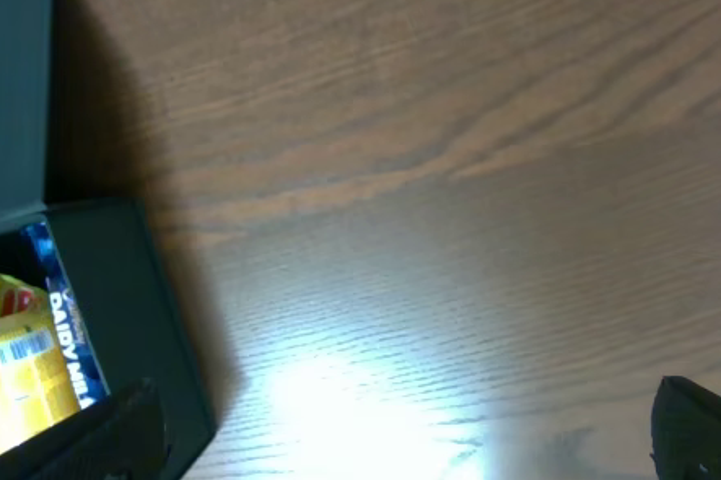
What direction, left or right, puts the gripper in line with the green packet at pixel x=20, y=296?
The answer is left.
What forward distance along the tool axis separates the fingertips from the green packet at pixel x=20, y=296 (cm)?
Approximately 22.2cm.
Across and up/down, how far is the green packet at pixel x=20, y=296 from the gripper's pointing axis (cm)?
It's 25.3cm to the left and 11.5cm down in the gripper's frame.
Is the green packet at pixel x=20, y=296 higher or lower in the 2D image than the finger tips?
The green packet at pixel x=20, y=296 is higher in the 2D image.
